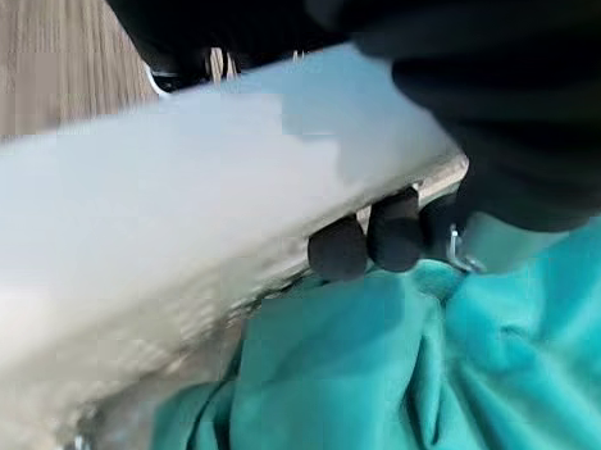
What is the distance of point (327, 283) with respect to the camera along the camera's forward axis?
163mm

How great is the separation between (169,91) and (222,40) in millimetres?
32

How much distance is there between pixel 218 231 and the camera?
6.2cm

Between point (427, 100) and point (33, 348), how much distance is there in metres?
0.068

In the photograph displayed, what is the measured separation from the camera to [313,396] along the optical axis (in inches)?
5.32

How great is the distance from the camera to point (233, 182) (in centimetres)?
6.1

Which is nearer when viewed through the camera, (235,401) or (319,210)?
(319,210)

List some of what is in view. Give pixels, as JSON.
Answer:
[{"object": "teal cloth", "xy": [405, 401]}]

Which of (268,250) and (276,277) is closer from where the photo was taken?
(268,250)

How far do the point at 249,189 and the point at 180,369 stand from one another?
120mm

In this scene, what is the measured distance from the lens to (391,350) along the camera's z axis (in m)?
0.138

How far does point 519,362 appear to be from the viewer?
0.153m

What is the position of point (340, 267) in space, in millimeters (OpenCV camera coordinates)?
(11, 11, 107)

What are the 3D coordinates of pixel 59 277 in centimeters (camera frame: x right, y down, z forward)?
(-3.2, 0.7, 5.4)

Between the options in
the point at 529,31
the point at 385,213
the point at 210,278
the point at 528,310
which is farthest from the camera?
the point at 528,310

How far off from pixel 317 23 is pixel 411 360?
0.367ft

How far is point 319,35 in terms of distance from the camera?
0.080 meters

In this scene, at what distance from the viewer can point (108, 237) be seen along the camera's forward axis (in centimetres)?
5.5
